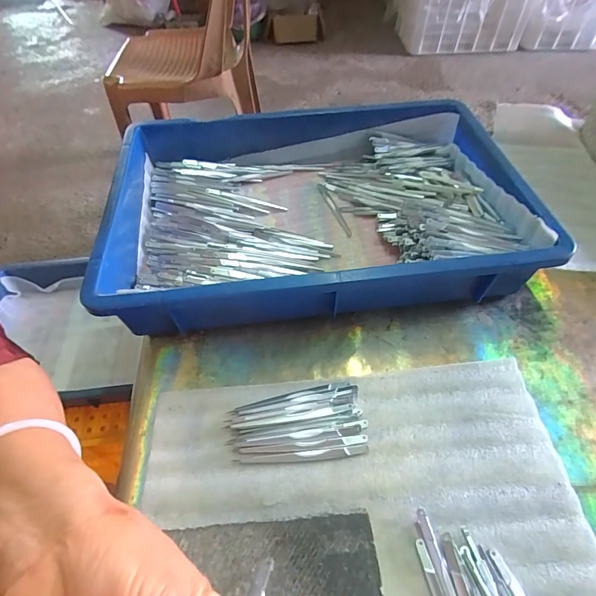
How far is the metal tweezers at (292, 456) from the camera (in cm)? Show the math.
Opposite edges: (234, 462), (368, 449)
Actual size parallel to the image plane ≈ 10.8 cm
Size in pixels = √((368 - 234)² + (462 - 449)²) = 135 px
Focal length ≈ 380 px
Distance from the camera = focal length × actual size / size in pixels = 380 × 10.8 / 135 = 30.4 cm
